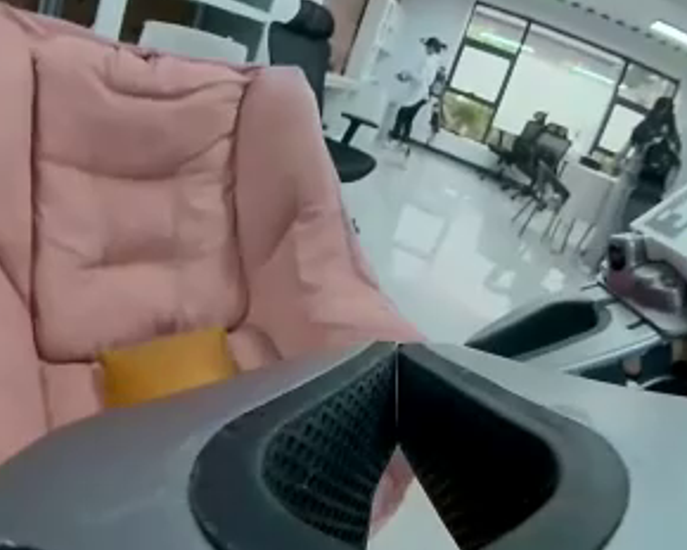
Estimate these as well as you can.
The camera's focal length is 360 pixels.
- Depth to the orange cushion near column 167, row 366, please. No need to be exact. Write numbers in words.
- fifty centimetres
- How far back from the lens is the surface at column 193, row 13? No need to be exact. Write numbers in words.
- one hundred ninety centimetres
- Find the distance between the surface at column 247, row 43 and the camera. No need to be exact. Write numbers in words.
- one hundred eighty-four centimetres
